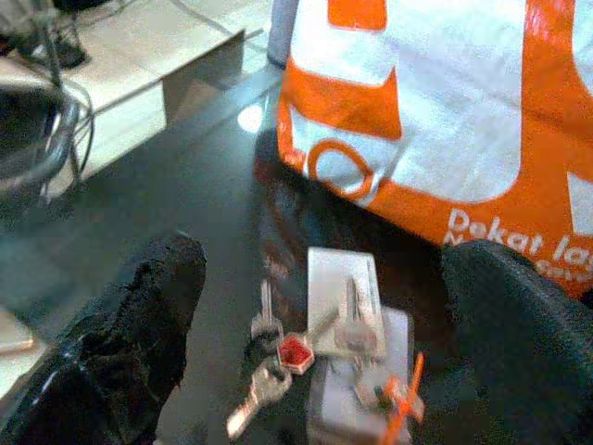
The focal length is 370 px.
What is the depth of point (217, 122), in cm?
37.3
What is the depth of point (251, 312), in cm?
25.3
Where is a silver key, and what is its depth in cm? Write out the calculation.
Location: (269, 388)
Endpoints: (227, 424), (283, 368)
Size in pixels = √((283 - 227)² + (424 - 368)²) = 79 px
True size ≈ 4.4 cm
Distance from the camera = focal length · true size / size in pixels = 370 · 4.4 / 79 = 20.6 cm
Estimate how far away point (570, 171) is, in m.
0.20
